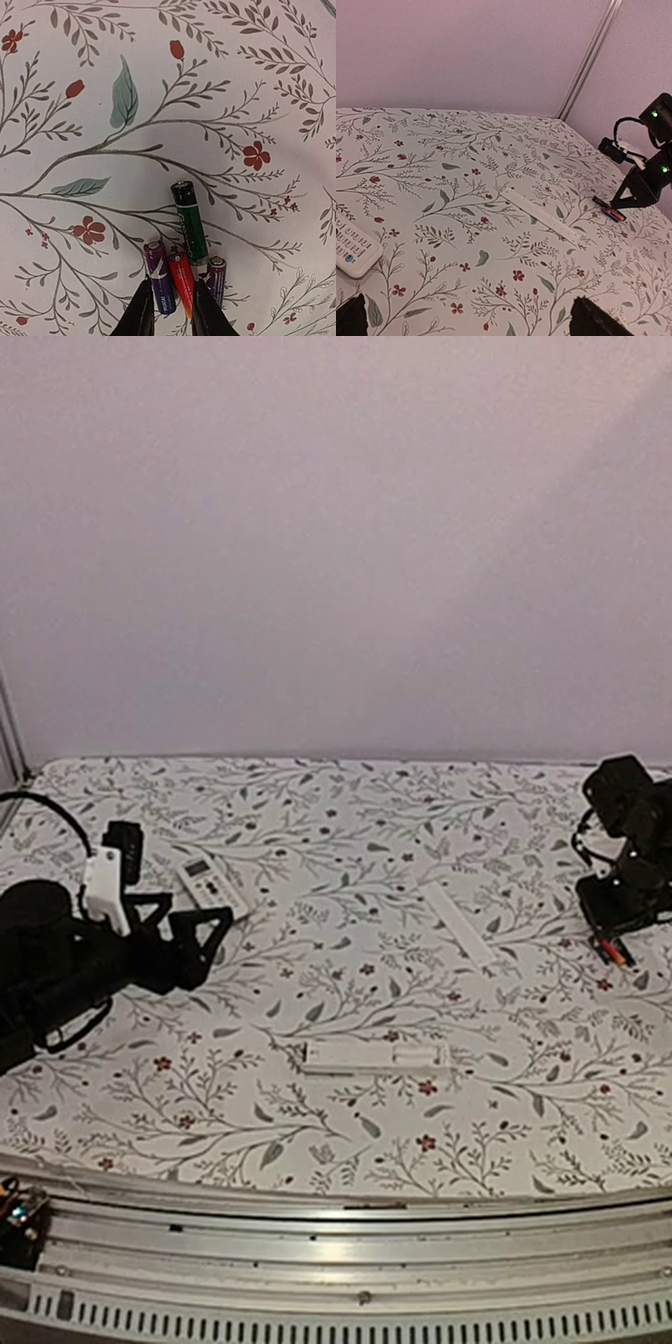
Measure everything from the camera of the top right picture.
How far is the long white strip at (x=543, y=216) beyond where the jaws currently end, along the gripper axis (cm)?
Approx. 28.5 centimeters
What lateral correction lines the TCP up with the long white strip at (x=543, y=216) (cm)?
12.1 centimeters right
